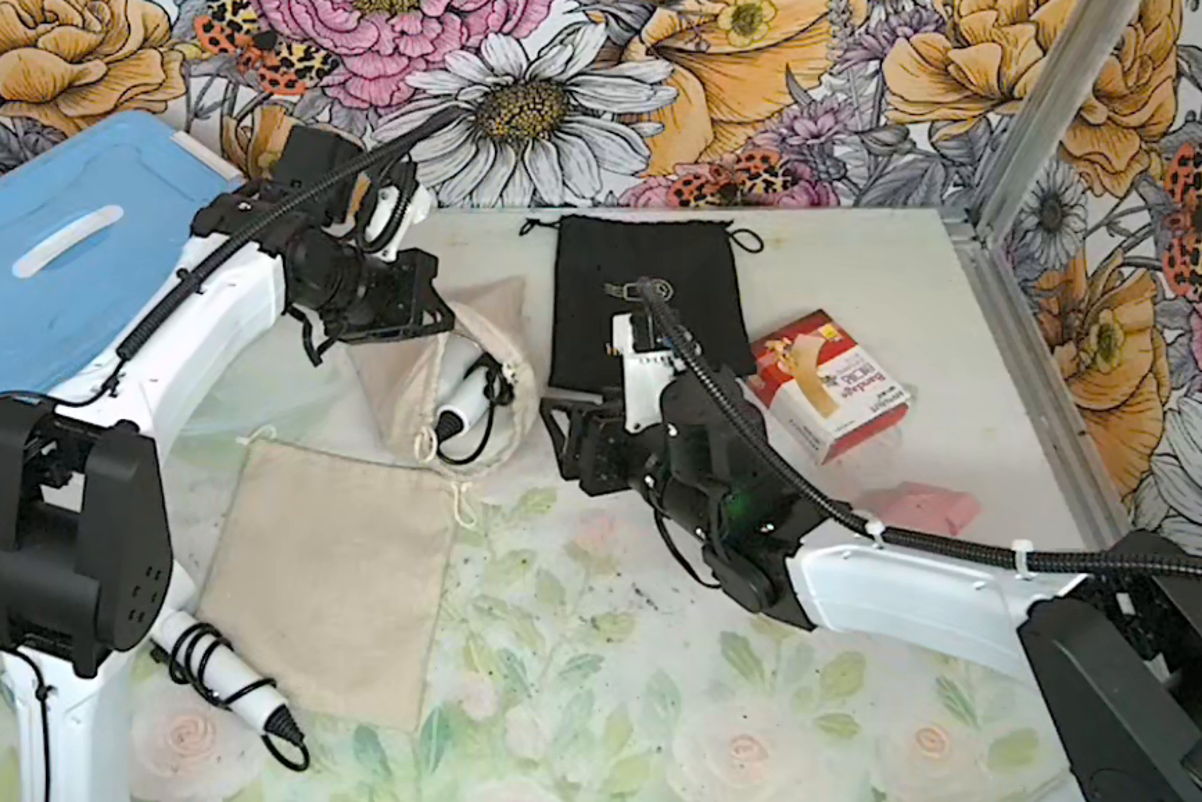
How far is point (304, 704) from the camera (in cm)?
86.1
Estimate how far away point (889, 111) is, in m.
1.18
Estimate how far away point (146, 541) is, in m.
0.55
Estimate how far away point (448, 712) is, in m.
0.88
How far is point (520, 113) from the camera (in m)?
1.18
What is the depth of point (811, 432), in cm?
101.7
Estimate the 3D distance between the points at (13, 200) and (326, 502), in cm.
41.6
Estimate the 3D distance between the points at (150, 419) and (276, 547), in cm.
43.0
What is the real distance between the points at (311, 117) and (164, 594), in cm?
70.5
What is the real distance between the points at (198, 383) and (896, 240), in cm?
92.4
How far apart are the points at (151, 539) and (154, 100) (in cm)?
71.5
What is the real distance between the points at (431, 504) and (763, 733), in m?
0.34
